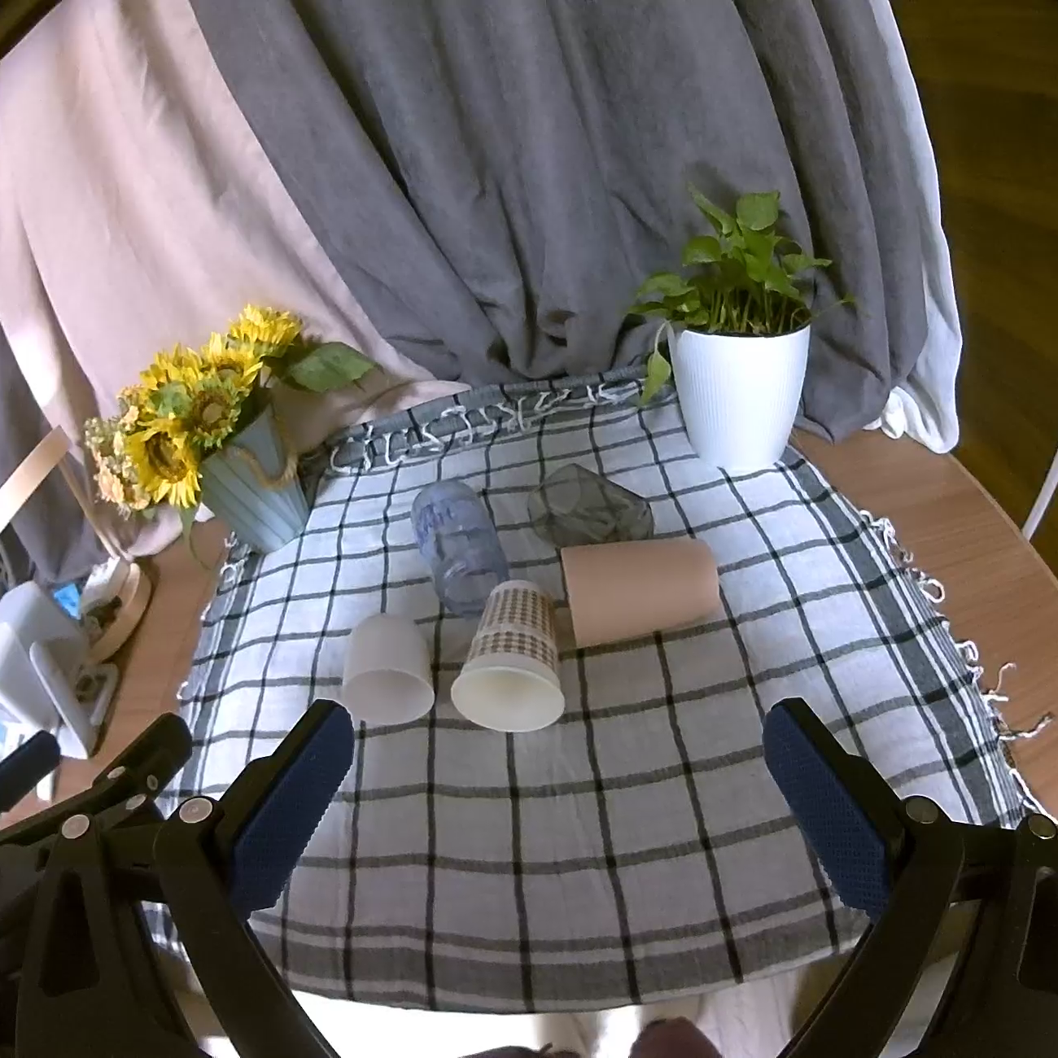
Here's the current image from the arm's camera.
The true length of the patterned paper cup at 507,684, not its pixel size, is 103 millimetres.
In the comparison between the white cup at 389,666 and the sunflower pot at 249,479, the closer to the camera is the white cup.
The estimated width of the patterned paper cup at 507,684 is 61 millimetres.
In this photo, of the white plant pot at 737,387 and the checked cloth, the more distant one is the white plant pot.
